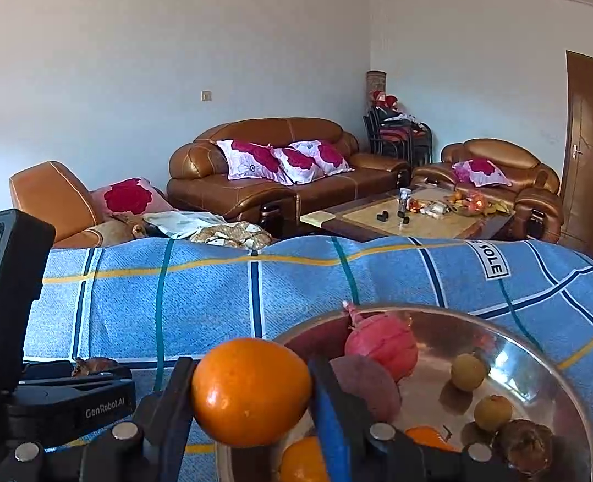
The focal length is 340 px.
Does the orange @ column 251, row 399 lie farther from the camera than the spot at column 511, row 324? no
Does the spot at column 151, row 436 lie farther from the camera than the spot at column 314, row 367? no
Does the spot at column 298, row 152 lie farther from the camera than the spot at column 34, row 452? yes
